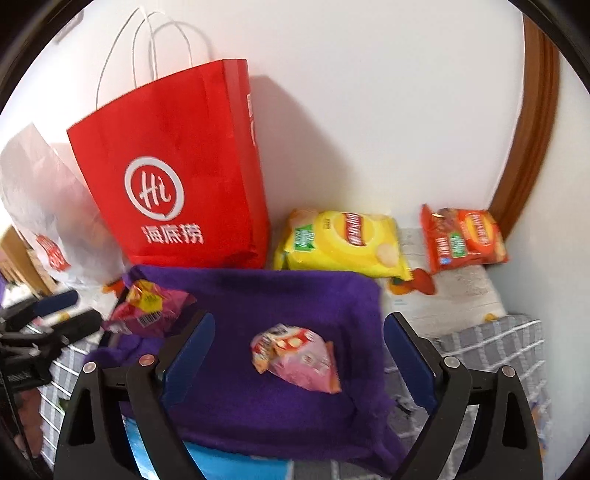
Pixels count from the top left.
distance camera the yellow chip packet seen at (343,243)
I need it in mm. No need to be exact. Around 304 millimeters.
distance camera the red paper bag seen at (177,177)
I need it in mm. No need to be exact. Around 200 millimeters.
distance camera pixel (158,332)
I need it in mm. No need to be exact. Around 221 millimeters.
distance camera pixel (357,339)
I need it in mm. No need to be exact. Around 223 millimeters.
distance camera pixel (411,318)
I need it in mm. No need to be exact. Around 259 millimeters.
